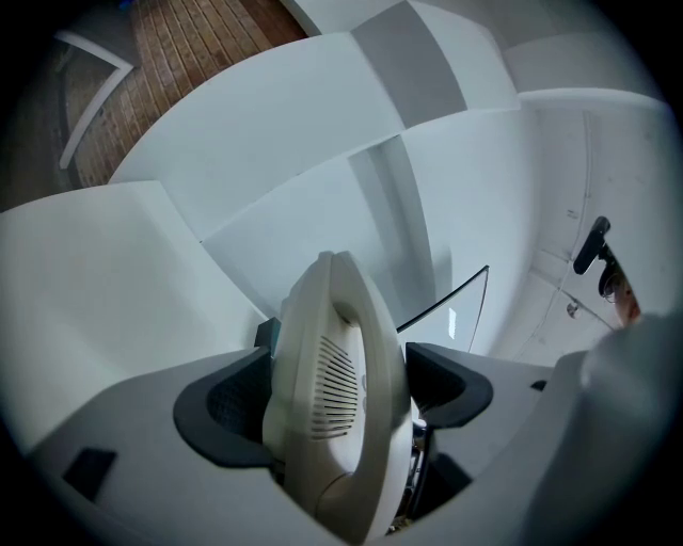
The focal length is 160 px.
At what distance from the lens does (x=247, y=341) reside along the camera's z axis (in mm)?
377

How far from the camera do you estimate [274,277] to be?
0.66 metres

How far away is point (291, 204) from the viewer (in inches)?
21.23

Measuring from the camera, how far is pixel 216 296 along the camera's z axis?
1.138 ft

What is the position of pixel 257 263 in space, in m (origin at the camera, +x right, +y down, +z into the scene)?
(-0.340, -0.027, 0.612)

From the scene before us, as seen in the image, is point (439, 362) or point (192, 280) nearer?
point (439, 362)

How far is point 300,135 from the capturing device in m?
0.31

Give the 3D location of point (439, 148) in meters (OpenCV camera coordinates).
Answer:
(0.323, -0.405, 0.411)

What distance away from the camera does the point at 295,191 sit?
20.51 inches

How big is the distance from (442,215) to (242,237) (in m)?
0.76

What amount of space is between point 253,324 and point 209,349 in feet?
0.57

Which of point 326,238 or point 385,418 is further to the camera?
point 326,238

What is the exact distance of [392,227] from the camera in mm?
666

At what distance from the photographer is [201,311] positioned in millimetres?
285

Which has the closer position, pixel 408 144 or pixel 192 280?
pixel 192 280

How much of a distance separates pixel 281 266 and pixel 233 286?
0.778ft

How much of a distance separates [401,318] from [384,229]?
1.954ft
